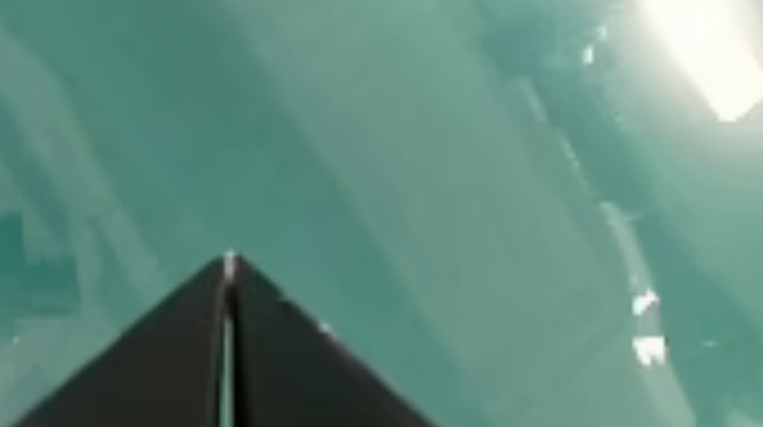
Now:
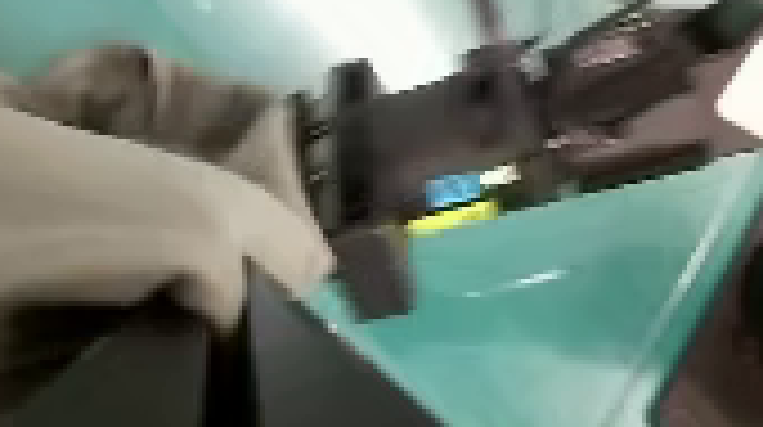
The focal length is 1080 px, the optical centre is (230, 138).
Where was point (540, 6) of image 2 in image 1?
out of view
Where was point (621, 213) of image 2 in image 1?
out of view
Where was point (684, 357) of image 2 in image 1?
out of view
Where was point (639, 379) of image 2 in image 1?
out of view
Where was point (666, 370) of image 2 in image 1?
out of view
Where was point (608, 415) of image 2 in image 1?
out of view
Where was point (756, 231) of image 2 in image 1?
out of view
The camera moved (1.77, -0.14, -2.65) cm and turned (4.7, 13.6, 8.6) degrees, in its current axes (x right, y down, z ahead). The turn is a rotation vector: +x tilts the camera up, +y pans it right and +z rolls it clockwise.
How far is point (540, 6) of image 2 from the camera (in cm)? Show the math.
Match in image 1: out of view, so can't triangulate
Depth ~ 70.0 cm
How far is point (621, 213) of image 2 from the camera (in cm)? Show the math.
Match in image 1: out of view, so can't triangulate
Depth ~ 67.8 cm
